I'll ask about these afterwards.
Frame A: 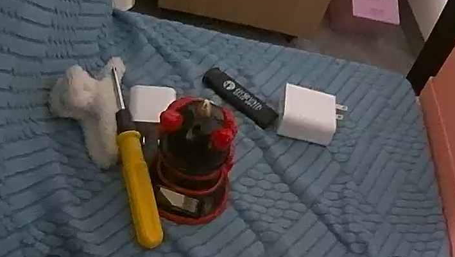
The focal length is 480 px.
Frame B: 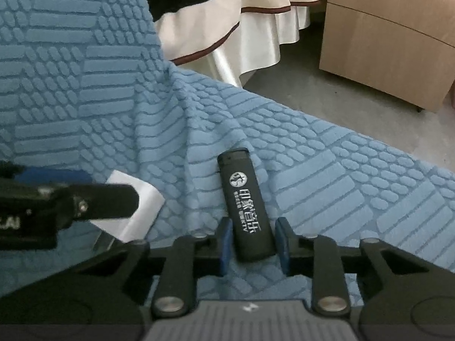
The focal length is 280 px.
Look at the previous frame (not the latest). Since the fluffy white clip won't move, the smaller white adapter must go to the left in the image to meet it.
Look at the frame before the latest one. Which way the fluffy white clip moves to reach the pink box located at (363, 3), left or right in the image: right.
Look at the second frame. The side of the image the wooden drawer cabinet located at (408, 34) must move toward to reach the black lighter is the left.
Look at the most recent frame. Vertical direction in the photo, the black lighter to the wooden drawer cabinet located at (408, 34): up.
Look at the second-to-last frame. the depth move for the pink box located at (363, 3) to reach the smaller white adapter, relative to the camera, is closer
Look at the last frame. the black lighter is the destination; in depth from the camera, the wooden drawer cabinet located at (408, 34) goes closer
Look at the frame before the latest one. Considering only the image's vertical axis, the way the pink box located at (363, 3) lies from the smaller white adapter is up.
